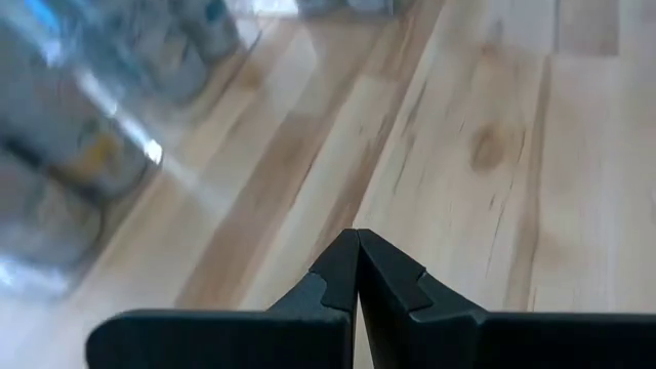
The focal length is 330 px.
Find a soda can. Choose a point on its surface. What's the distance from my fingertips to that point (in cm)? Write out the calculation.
Where the fingertips would meet: pixel (361, 245), depth ≈ 11.0 cm
Soda can: pixel (53, 119), depth ≈ 19.2 cm
Forward = object depth - fingertip depth = 19.2 - 11.0 = 8.2 cm
Right of the fingertips ≈ -17.2 cm
Down from the fingertips ≈ -5.9 cm
Straight-line distance = √(forward² + right² + down²) = √(8.2² + (-17.2)² + (-5.9)²) = 19.9 cm
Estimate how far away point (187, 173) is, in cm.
25.8
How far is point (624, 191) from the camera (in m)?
0.175
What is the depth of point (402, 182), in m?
0.210
